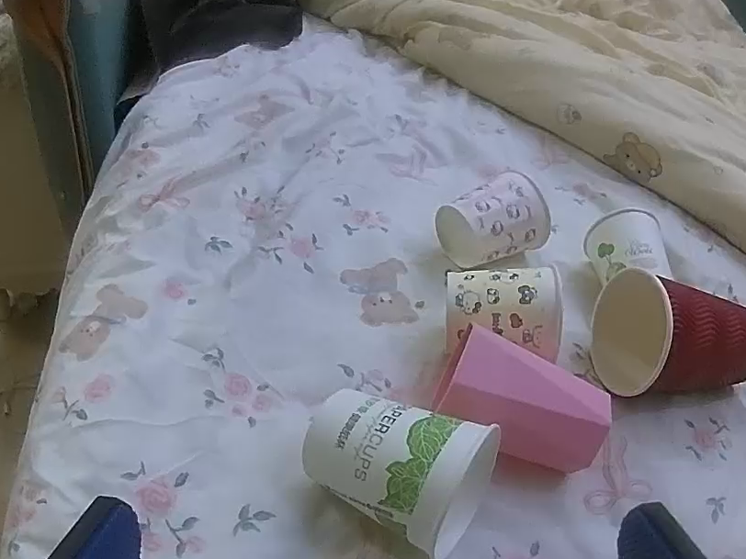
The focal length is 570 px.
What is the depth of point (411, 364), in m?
0.36
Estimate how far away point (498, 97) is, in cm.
63.7
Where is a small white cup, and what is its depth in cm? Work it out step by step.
Pixel: (499, 219)
Opposite edges: (442, 249), (543, 199)
Size in the image = sqrt((543 - 442)^2 + (249 - 199)^2) = 113 px
Actual size ≈ 8.9 cm
Distance = focal length * actual size / size in the image = 570 * 8.9 / 113 = 44.9 cm
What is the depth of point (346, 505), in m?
0.29
